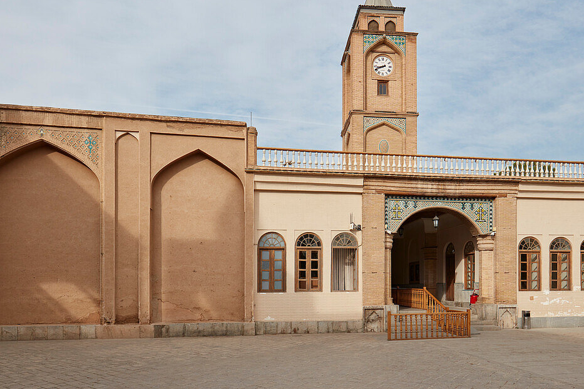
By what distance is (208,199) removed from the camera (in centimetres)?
1588

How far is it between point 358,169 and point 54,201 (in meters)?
8.70

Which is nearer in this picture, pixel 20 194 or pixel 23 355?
pixel 23 355

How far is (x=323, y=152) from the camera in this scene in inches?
650

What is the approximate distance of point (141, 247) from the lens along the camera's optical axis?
592 inches

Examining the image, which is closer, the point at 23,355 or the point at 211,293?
the point at 23,355

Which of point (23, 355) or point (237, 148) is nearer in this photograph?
point (23, 355)

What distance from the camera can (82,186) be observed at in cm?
1516

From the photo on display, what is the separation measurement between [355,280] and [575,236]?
24.6ft

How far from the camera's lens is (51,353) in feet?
39.9

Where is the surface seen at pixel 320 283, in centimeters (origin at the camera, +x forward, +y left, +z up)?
(1604, -83, -261)

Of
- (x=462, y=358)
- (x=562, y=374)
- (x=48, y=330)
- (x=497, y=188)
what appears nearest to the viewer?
(x=562, y=374)

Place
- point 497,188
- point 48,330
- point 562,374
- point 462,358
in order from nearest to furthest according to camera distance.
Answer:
point 562,374 → point 462,358 → point 48,330 → point 497,188

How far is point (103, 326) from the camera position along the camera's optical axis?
48.2 feet

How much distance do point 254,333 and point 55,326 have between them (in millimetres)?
5207

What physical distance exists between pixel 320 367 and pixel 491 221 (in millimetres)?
9217

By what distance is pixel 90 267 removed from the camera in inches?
591

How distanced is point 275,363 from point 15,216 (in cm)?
856

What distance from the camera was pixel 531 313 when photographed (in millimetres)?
16976

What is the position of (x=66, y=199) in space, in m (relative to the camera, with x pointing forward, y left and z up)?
(15.10, 6.13, -0.14)

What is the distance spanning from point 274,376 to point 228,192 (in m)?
7.43

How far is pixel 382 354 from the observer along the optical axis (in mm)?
11749

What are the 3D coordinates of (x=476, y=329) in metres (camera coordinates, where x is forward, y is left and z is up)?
(16.06, -5.45, -4.00)
